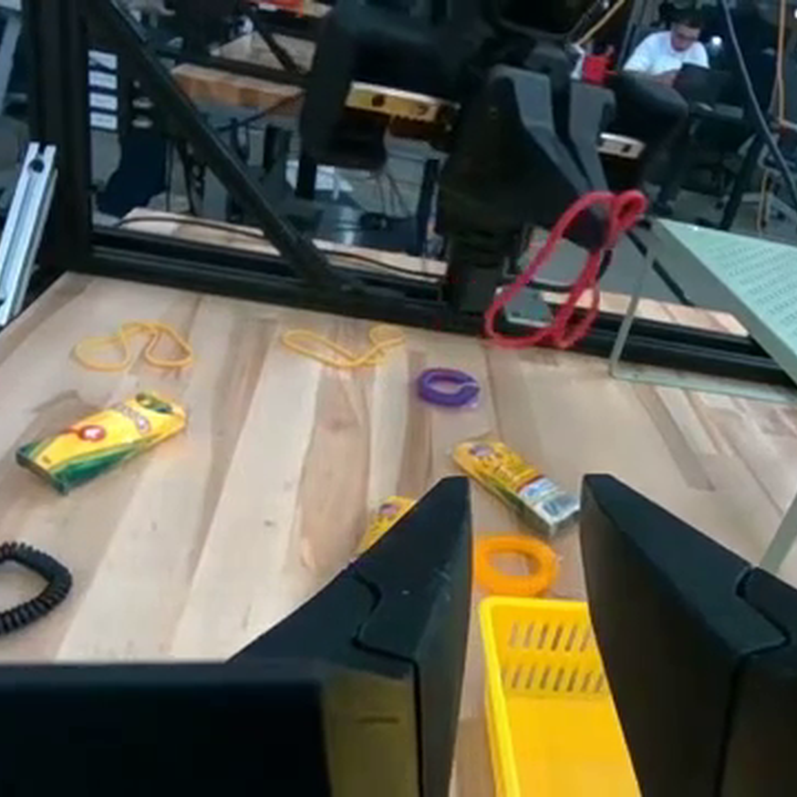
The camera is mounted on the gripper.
Tell me the actual length of the yellow packet at x=69, y=457. 95 millimetres
Camera-to-yellow basket range? 340 millimetres
Work out how far the yellow packet at x=69, y=457 is from the yellow basket at x=552, y=720. 294 millimetres
What's the z-distance of the yellow packet at x=69, y=457 from the camera? 397 millimetres
